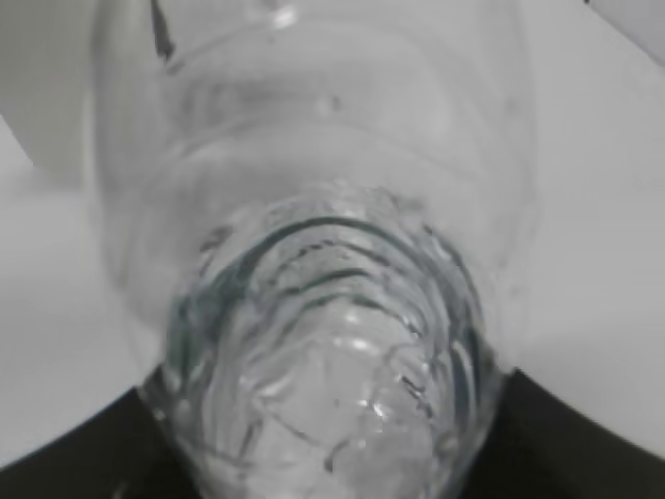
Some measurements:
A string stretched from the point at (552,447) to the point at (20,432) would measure 22.5 cm.
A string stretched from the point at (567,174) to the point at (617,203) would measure 3.5 cm.
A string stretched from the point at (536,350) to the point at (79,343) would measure 22.2 cm.
